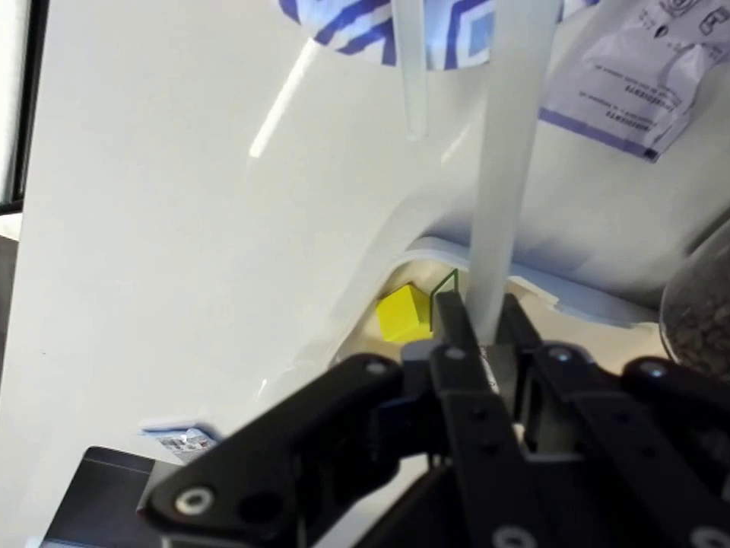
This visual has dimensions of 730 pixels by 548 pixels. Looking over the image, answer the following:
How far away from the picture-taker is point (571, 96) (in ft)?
0.762

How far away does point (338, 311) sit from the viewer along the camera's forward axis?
1.197 feet

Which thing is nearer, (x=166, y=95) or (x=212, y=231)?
(x=166, y=95)

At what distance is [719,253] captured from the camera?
0.244 metres

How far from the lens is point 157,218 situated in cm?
30.9

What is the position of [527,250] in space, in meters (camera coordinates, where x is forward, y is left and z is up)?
(0.309, -0.090, 0.013)

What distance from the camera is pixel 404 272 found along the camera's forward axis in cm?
32.5

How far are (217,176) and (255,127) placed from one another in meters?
0.039

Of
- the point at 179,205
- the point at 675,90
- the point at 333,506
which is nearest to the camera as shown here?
the point at 333,506

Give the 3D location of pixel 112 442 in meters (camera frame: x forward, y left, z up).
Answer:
(0.559, 0.252, -0.168)

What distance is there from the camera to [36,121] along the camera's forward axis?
26.5 centimetres

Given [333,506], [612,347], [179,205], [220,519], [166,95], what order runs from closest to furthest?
[220,519] < [333,506] < [166,95] < [179,205] < [612,347]

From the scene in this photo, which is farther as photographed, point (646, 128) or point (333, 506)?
point (646, 128)

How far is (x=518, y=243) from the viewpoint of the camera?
305 millimetres

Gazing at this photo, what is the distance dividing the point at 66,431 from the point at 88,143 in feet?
1.251

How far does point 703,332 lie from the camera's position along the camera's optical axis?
231mm

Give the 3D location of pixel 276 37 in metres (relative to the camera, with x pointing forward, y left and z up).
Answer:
(0.225, 0.036, 0.095)

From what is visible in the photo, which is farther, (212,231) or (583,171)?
(212,231)

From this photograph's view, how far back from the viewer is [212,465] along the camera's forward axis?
92mm

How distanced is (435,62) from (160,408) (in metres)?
0.410

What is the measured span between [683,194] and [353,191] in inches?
6.39

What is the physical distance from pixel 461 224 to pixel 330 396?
0.664ft

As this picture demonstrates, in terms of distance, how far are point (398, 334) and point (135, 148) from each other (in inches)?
6.82
